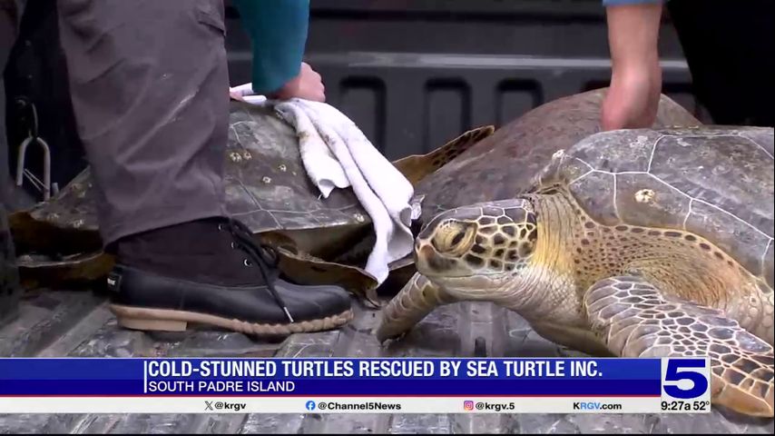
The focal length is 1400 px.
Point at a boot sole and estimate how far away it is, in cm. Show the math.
Position in the image: (231, 324)
Edge pixels: (112, 312), (349, 321)
Span in the image = sqrt((349 - 112)**2 + (321 - 312)**2) = 237 px
True span ~ 28.4 cm
Depth = focal length * true span / span in the image = 1400 * 28.4 / 237 = 167.8 cm
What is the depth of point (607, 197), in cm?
165.8
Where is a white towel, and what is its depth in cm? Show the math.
Position in the image: (348, 169)
Edge pixels: (250, 84), (411, 251)
Span in the image = sqrt((411 - 250)**2 + (251 - 84)**2) = 232 px
True span ~ 33.5 cm
Depth = focal length * true span / span in the image = 1400 * 33.5 / 232 = 202.2 cm
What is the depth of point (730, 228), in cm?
156.4
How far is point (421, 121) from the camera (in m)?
2.082
